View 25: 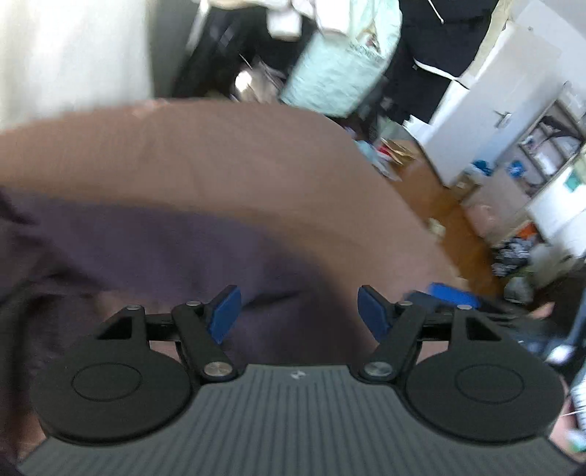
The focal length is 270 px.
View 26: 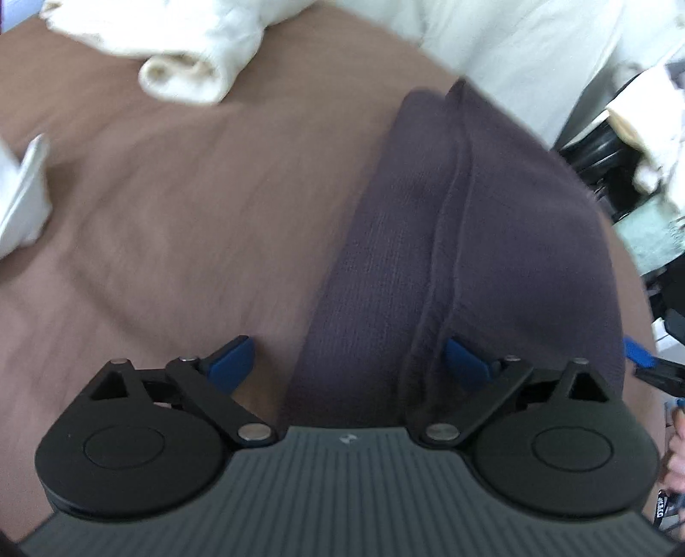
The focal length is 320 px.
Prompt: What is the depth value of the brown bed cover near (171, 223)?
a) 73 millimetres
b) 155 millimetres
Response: b

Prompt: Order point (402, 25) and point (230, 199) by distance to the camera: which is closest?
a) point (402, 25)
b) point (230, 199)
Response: b

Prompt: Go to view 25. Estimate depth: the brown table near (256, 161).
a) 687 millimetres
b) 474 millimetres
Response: b

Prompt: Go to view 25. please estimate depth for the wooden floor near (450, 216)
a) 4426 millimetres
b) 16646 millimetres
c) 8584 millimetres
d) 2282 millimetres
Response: d

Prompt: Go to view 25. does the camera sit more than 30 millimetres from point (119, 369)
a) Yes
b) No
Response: a

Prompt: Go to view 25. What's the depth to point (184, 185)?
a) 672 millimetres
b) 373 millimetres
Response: b

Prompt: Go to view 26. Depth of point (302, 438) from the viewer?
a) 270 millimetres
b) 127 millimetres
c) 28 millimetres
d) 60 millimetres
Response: d

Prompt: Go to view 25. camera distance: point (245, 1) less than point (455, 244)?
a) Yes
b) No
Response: a

